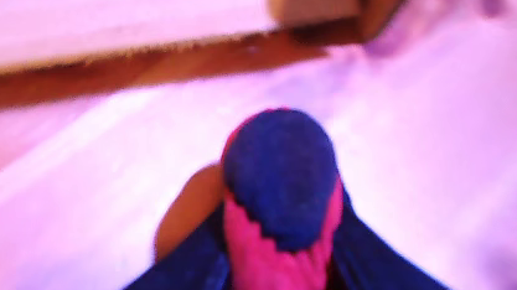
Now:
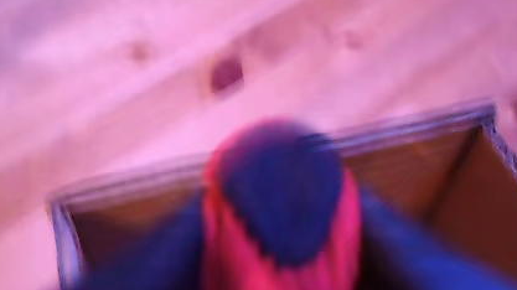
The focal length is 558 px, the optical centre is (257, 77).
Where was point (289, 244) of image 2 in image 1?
moved
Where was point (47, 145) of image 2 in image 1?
out of view
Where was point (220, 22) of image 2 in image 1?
out of view
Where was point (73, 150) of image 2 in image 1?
out of view
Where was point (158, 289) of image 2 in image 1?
on the gripper
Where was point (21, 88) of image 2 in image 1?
out of view
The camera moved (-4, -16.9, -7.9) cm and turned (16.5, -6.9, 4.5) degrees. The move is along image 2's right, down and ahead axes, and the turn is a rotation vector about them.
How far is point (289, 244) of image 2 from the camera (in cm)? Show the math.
In image 1: it moved, so can't triangulate
Estimated depth ≈ 9.6 cm
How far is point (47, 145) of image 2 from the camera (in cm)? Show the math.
In image 1: out of view, so can't triangulate
Estimated depth ≈ 37.7 cm
